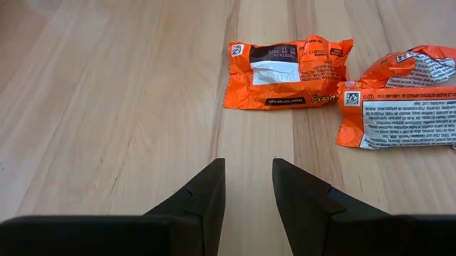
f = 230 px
Identify whether the nearer-centre orange packet at (288, 72) is left or right of the gripper in the image.
Answer: right
if the hand moves 8 cm straight ahead, does it still fall short of the nearer-centre orange packet at (288, 72)
Answer yes or no.
Answer: no
